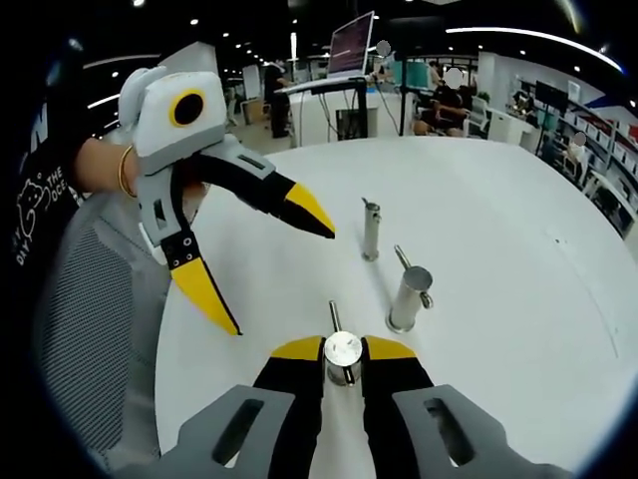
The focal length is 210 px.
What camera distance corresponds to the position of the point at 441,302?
17.4 centimetres

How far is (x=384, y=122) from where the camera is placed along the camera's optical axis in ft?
5.83

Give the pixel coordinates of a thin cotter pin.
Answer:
(335, 317)

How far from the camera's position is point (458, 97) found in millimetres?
1579

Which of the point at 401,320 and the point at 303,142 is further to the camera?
the point at 303,142

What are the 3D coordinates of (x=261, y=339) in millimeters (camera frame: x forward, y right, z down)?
(163, -61, 83)

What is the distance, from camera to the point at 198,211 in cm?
32.6

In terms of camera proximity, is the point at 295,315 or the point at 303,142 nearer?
the point at 295,315

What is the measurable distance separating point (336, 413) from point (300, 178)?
352mm

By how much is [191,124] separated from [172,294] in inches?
7.81

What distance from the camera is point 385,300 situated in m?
0.18

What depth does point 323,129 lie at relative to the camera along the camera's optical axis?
5.776 ft

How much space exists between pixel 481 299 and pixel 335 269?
156 mm

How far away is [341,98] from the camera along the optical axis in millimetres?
1592

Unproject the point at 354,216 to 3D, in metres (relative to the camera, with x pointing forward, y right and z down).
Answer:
(0.275, 0.029, -0.036)

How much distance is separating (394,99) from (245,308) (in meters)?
2.10

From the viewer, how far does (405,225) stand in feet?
0.83

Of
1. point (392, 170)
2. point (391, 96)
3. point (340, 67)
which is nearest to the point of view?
point (392, 170)
